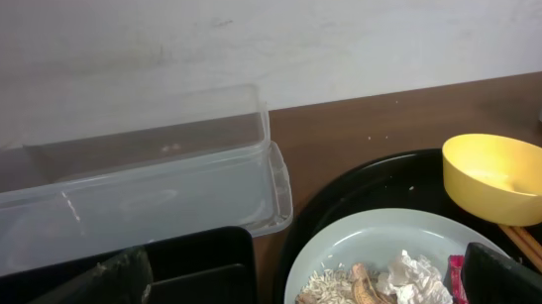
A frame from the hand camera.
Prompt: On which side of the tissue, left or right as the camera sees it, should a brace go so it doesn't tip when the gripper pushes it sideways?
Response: right

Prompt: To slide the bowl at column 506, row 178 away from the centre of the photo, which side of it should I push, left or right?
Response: left

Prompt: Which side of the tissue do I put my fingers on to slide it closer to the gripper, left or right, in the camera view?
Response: right

